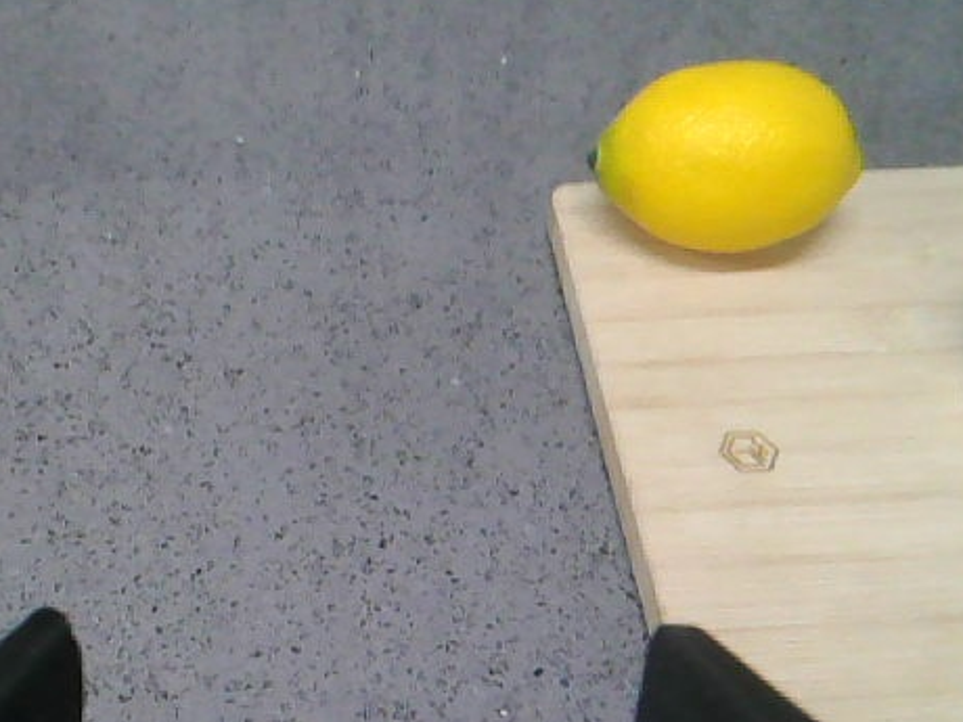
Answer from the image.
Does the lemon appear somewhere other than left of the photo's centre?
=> yes
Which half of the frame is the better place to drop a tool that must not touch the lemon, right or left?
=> left
